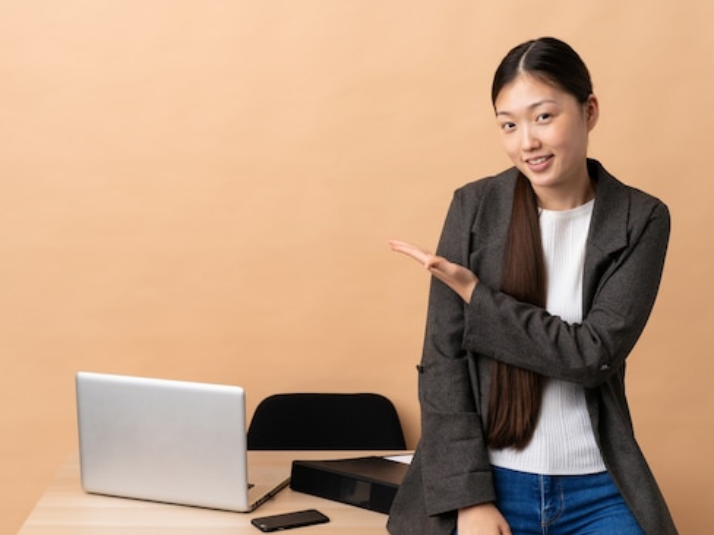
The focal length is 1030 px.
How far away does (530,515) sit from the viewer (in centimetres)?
203

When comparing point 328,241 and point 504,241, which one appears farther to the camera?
point 328,241

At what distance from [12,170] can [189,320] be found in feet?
2.56

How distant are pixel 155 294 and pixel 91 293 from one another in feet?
0.72

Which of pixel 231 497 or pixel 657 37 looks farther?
pixel 657 37

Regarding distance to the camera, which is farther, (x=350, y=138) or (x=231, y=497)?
(x=350, y=138)

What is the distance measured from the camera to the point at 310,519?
2.26 metres

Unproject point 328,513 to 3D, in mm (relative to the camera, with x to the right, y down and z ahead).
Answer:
(-65, 558, 2324)

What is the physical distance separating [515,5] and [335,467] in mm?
1775

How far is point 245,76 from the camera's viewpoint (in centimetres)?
342

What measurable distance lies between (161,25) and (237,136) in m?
0.44

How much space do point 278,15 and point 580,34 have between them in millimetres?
1011

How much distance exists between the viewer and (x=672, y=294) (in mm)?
3557

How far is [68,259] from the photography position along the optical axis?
11.4 feet

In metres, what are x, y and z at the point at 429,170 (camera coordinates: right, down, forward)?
(0.25, -0.33, 3.49)

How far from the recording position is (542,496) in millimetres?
2023

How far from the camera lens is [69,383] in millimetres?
3523

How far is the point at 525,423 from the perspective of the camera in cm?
204

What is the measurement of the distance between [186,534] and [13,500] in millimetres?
1626

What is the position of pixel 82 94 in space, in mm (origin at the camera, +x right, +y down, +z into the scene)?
(-915, -578, 3414)

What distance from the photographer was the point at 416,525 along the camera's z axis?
2131 mm
